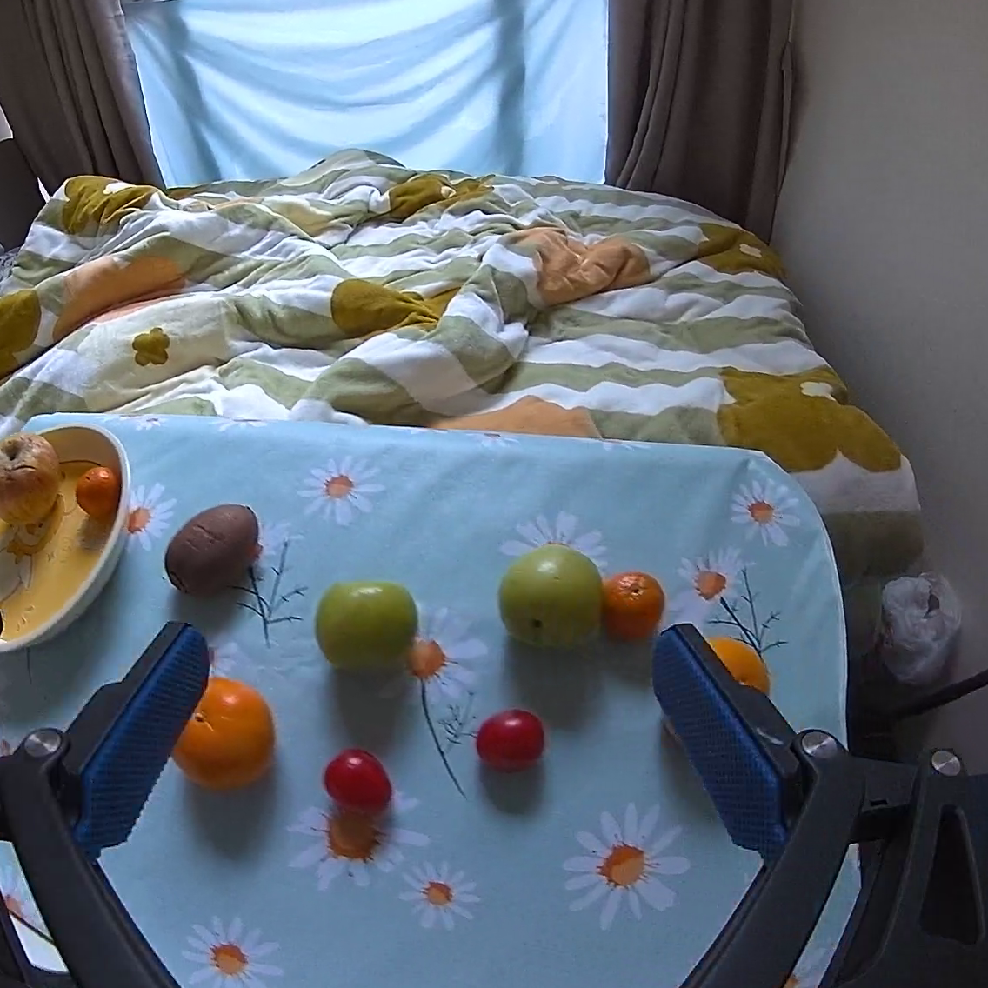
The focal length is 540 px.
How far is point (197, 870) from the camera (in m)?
0.202
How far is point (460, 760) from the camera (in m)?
0.238
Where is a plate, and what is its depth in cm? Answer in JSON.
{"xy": [40, 574], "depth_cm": 31.0}
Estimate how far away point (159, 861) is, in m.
0.203
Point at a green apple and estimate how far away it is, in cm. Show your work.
Pixel: (552, 590)
Opposite edges: (498, 595), (602, 595)
Span in the image = 602 - 498 = 104 px
Real span ~ 5.1 cm
Distance = focal length * real span / span in the image = 540 * 5.1 / 104 = 26.5 cm
